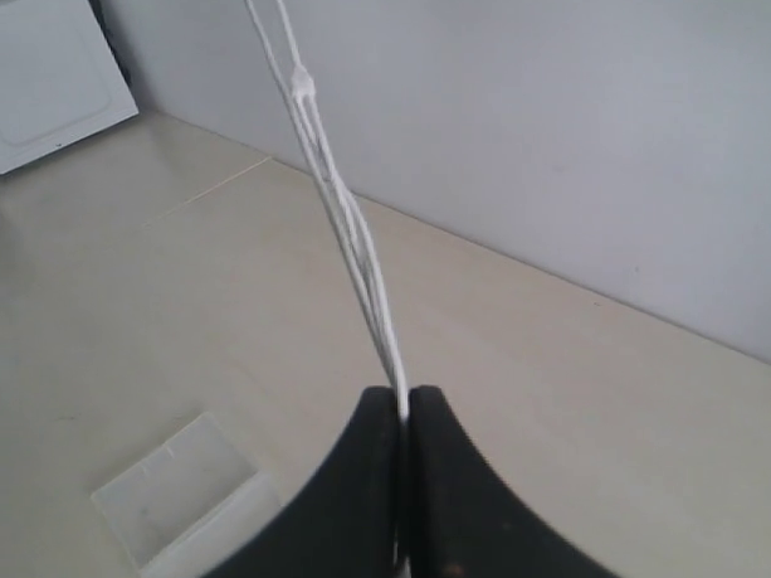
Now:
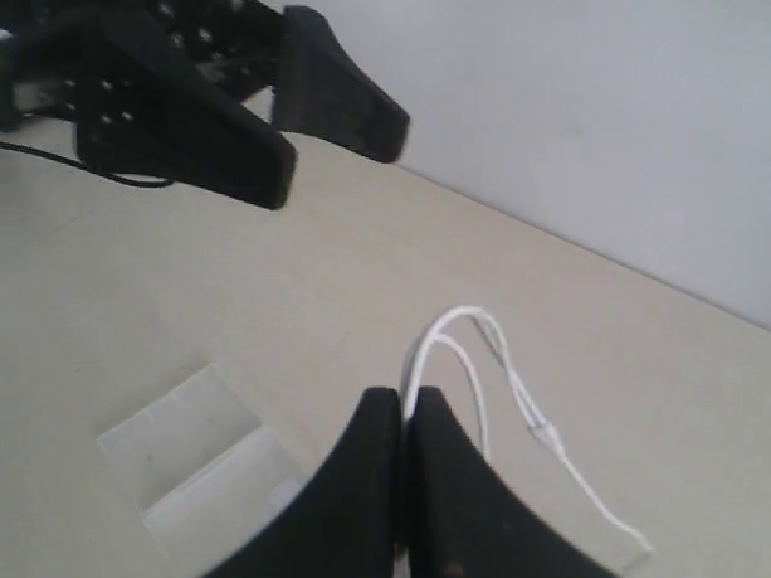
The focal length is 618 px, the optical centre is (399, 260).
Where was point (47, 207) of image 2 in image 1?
[34, 260]
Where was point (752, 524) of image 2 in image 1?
[744, 549]
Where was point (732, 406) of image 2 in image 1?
[718, 431]
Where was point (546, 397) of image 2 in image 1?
[537, 431]
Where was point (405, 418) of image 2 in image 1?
on the gripper
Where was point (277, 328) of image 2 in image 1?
[269, 373]
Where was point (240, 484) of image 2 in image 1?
[238, 534]
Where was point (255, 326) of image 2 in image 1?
[247, 372]
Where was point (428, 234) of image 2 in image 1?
[414, 273]
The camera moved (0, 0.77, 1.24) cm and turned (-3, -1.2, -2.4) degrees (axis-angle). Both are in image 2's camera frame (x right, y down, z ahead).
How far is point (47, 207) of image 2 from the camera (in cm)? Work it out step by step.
Same point in image 1: (34, 260)
Lens distortion: small
Without the rotation = (34, 260) rotated by (3, 1.2, 2.4) degrees = (52, 213)
Shift in y = 213 - 207 = 6 px, too small to triangulate
Estimated depth ≈ 84.9 cm
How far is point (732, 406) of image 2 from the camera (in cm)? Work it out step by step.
Same point in image 1: (718, 431)
Lens distortion: small
Without the rotation = (718, 431) rotated by (3, 1.2, 2.4) degrees = (723, 412)
Shift in x = 723 - 732 = -9 px, too small to triangulate
Estimated depth ≈ 47.3 cm
